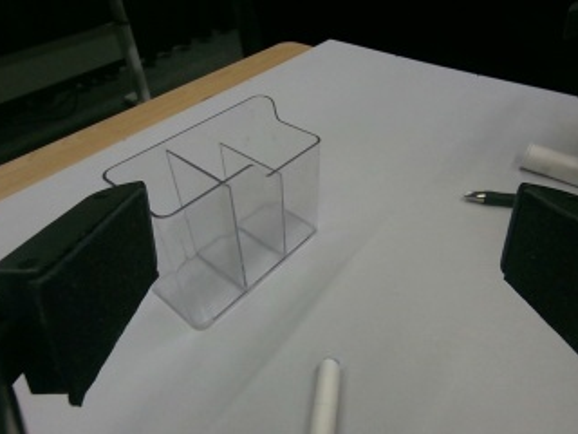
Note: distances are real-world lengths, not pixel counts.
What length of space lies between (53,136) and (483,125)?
6.247 feet

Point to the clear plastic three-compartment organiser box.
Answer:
(217, 207)

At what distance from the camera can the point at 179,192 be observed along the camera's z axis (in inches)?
10.54

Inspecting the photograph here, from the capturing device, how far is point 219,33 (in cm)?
276.6

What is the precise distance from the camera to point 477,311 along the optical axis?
10.38 inches

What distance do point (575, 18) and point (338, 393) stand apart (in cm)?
33.0

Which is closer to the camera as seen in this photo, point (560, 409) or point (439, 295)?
point (560, 409)

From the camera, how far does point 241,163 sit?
0.28 m

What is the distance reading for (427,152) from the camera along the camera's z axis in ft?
1.34

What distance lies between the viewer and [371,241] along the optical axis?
31.6cm

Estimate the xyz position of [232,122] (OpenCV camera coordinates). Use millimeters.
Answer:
(-40, -68, 282)

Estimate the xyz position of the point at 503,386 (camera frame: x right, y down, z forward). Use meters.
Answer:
(0.126, 0.099, 0.225)

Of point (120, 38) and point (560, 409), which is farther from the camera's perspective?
point (120, 38)

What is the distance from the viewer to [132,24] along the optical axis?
7.336 feet

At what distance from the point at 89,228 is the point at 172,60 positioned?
8.719ft

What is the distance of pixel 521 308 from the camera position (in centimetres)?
26.4

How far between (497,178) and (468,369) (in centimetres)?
20.9

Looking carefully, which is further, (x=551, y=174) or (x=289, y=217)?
(x=551, y=174)
